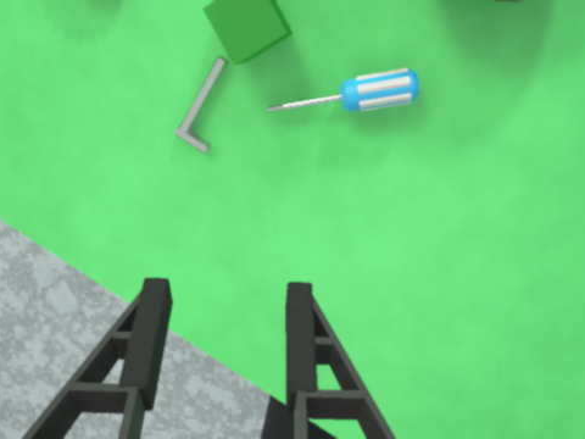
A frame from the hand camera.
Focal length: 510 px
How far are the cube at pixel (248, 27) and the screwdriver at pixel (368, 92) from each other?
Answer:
78 millimetres.
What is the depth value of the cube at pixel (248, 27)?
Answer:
280 millimetres.
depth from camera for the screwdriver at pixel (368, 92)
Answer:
299 millimetres.
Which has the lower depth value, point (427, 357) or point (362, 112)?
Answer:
Point (362, 112).
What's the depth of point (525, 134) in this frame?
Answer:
316 millimetres.
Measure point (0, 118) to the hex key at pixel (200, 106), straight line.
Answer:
146 millimetres.
